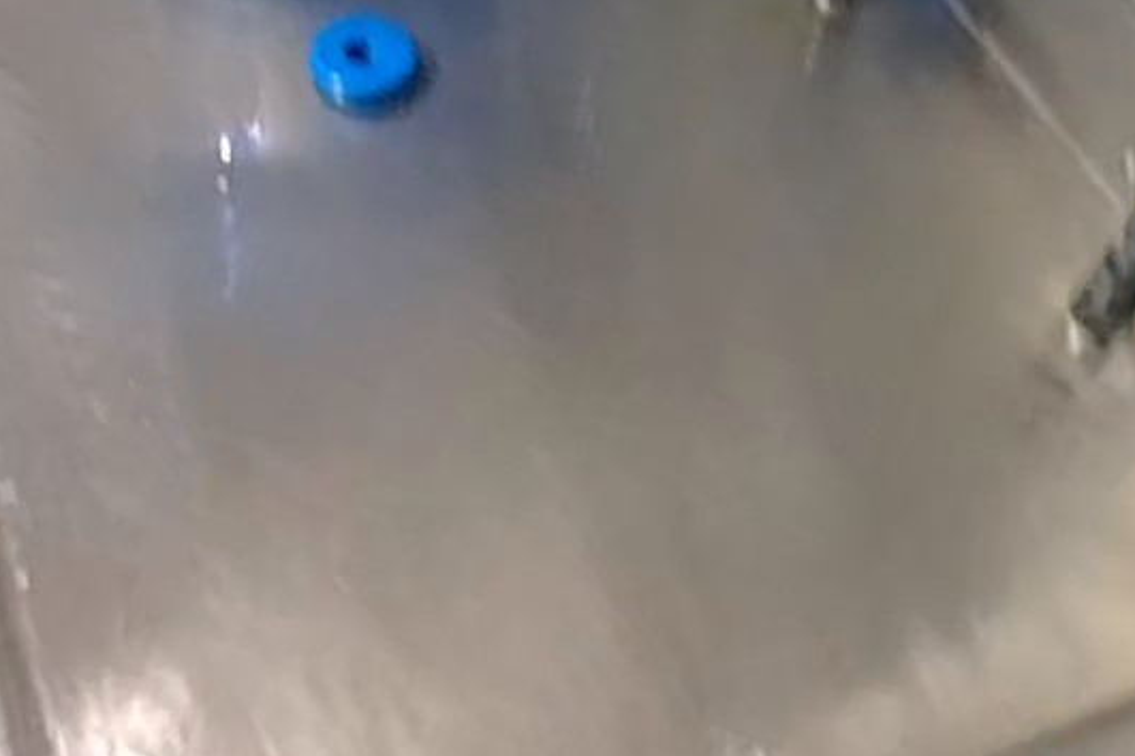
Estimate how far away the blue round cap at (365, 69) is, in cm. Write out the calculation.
Endpoints: (307, 64), (425, 64)
Real span ≈ 6.1 cm
Span in the image = 425 - 307 = 118 px
Focal length ≈ 1520 px
Distance from the camera = focal length · real span / span in the image = 1520 · 6.1 / 118 = 78.6 cm
